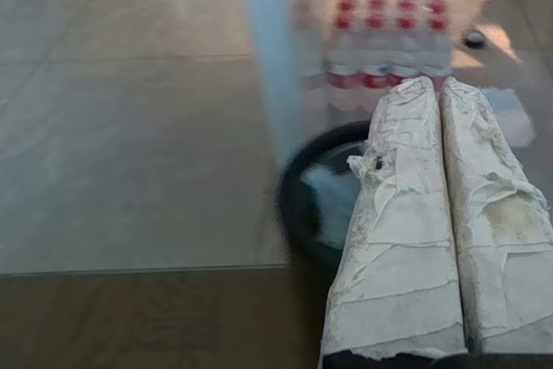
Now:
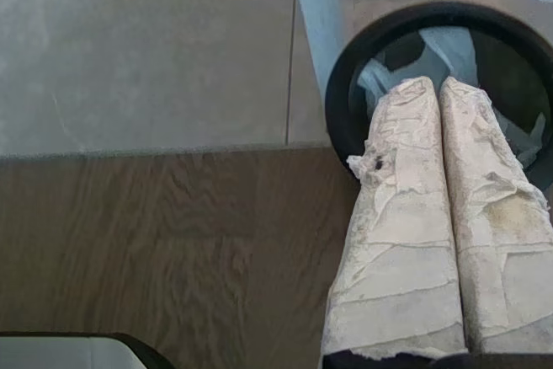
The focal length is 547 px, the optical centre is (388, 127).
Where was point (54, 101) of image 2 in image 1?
[50, 226]
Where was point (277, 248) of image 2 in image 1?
[236, 360]
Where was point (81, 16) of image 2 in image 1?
[88, 156]
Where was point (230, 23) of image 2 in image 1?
[217, 163]
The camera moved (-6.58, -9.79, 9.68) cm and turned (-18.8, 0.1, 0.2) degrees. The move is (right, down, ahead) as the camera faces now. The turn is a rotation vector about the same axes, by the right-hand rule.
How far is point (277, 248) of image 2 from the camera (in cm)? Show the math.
Same point in image 1: (236, 360)
Lens distortion: small
Without the rotation = (236, 360) rotated by (18.8, -0.1, -0.2) degrees = (247, 168)
Shift in y = 168 - 248 = -80 px
Pixels from centre = 168 - 127 = 41 px
Depth = (focal length · move down - pixels from centre · move ahead) / shift = (547 · (-9.79) - 41 · 9.68) / (-80) = (-5355.13 - 396.88) / (-80) = -5752.01 / (-80) = 71.9 cm
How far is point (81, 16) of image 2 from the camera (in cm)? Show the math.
Same point in image 1: (88, 156)
Lens distortion: small
Without the rotation = (88, 156) rotated by (18.8, -0.1, -0.2) degrees = (75, -26)
Shift in y = -26 - 16 = -42 px
Pixels from centre = -26 - 127 = -153 px
Depth = (focal length · move down - pixels from centre · move ahead) / shift = (547 · (-9.79) - (-153) · 9.68) / (-42) = (-5355.13 - (-1481.04)) / (-42) = -3874.09 / (-42) = 92.2 cm
